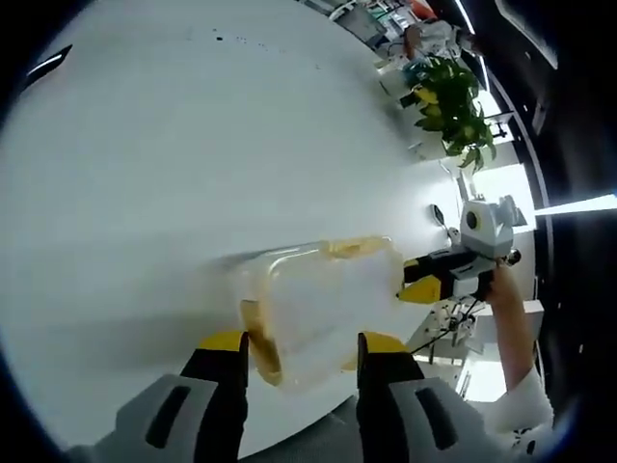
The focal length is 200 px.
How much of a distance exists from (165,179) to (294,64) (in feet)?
0.983

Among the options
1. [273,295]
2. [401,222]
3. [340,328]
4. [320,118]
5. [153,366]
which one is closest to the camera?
[153,366]

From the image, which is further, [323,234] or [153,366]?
[323,234]

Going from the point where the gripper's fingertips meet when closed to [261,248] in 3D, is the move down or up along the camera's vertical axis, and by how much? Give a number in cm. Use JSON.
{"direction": "up", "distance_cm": 4.1}

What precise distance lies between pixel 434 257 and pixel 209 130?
31.0 cm

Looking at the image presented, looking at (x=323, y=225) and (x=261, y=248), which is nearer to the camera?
(x=261, y=248)

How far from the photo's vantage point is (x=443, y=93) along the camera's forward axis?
33.8 cm

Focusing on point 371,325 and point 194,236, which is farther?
point 371,325

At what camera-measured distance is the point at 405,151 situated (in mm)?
483

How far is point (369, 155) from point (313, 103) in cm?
14.2

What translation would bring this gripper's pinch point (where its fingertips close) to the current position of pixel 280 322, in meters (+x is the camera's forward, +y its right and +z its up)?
(0.068, -0.024, -0.034)

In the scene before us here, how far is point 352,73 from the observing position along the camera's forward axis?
1.275 ft

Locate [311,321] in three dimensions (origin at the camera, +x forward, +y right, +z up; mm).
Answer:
(217, 7, -93)

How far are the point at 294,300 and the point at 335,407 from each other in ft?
0.645

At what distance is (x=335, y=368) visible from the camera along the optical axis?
0.233 m

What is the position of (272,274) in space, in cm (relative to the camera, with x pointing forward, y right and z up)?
(19.5, -3.3, -3.4)

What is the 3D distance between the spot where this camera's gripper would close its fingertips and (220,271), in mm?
85

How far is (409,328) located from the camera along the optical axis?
0.376m

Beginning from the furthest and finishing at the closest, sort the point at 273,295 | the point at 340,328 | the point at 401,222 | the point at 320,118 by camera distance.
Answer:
the point at 401,222 > the point at 320,118 > the point at 340,328 > the point at 273,295

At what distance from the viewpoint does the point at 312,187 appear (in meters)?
0.244

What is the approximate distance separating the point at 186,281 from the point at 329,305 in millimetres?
162

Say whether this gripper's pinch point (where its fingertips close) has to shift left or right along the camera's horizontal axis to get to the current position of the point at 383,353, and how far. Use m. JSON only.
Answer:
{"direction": "right", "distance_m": 0.040}

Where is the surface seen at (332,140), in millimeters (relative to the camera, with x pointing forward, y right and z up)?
(282, 39, 149)

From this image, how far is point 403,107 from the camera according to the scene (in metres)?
0.524

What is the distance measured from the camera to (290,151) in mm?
230

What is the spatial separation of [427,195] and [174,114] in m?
0.653

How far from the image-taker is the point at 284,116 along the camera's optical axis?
0.756 feet
